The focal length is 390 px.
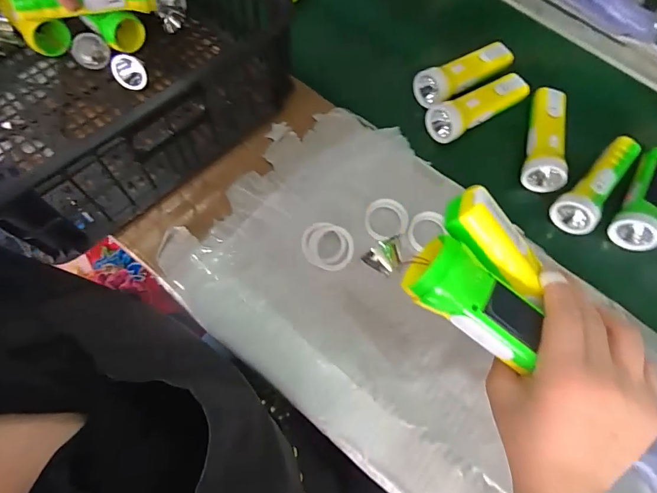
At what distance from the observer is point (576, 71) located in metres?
0.731

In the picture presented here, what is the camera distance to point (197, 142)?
49.3 centimetres

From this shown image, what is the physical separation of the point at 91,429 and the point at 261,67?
50.1 centimetres

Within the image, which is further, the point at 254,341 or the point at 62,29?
the point at 62,29

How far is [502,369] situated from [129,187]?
43.8cm

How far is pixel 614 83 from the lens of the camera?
0.695 meters

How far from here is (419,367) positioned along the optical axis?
43.3cm

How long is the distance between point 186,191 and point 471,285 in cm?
36.3

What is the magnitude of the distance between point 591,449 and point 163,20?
632 millimetres

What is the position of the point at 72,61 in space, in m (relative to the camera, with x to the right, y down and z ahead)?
(-0.327, -0.236, 0.498)

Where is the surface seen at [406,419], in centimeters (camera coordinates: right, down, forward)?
(8.1, 18.2, 40.9)

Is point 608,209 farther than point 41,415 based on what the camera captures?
Yes

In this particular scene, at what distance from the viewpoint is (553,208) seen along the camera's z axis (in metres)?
0.501

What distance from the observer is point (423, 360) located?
0.436 metres

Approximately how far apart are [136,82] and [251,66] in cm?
15.2

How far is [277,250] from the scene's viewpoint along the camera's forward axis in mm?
466

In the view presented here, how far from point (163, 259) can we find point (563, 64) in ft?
2.589

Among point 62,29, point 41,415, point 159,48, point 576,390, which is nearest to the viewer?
point 41,415

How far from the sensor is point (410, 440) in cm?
40.2

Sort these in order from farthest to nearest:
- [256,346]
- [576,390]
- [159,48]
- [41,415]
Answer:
[159,48] > [256,346] > [576,390] > [41,415]

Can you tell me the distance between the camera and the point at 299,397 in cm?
41.2

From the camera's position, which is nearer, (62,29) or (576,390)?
(576,390)

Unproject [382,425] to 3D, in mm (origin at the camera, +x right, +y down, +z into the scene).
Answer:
(56, 186, 405)
